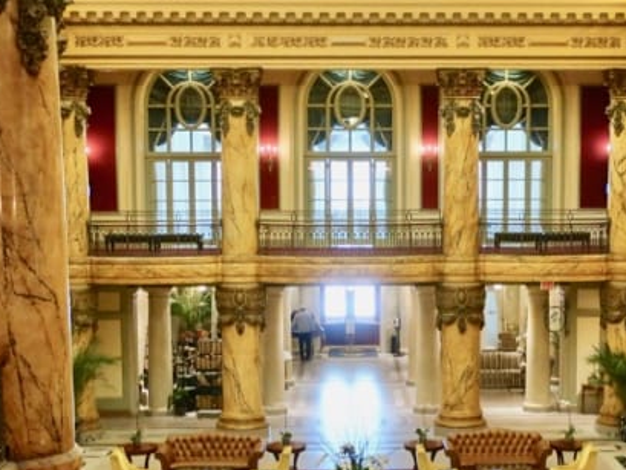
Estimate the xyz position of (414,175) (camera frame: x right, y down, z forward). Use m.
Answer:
(1.94, -1.14, 22.69)

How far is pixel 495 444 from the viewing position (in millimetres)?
17970

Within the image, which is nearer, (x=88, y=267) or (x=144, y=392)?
(x=88, y=267)

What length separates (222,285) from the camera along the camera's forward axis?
66.9 ft

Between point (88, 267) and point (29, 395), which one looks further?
point (88, 267)

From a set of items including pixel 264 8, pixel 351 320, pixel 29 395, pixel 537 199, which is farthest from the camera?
pixel 351 320

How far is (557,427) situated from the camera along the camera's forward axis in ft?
69.7

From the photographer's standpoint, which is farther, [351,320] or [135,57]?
[351,320]

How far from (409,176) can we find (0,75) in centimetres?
1584

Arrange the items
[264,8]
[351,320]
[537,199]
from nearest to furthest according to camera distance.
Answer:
[264,8]
[537,199]
[351,320]

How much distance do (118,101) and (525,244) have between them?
322 inches

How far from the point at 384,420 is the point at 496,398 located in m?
3.65

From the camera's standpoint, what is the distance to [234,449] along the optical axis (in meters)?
18.1

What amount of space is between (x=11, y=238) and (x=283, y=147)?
15593 mm

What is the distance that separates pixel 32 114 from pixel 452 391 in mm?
13996

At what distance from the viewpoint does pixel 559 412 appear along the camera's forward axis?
22.5m

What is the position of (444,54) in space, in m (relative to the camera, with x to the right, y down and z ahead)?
(2.20, -2.99, 19.74)

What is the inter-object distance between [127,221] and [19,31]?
51.9 ft

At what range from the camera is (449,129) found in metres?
20.0

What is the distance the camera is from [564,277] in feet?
67.3

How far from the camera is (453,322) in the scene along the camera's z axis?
66.2 ft

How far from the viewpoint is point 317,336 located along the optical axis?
30505mm

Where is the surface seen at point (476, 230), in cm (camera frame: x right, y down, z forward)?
(280, -8, 2015)
